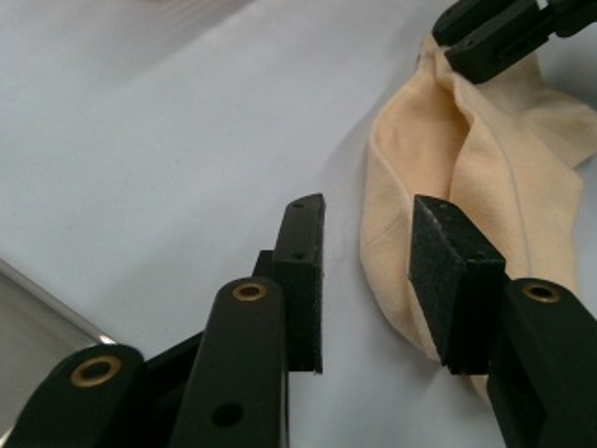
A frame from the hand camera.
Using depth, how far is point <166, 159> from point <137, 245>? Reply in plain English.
Looks like 1.4 inches.
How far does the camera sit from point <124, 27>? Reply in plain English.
7.0 inches, roughly.
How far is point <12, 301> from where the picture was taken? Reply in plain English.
I'd say 4.8 inches.
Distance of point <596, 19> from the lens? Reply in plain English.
Close to 6.2 inches.
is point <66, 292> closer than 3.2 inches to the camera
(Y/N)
N
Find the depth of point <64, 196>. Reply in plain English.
Approximately 5.5 inches.
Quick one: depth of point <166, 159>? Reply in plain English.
Point <166, 159> sits about 6.0 inches away.
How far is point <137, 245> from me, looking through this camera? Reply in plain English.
5.4 inches from the camera.
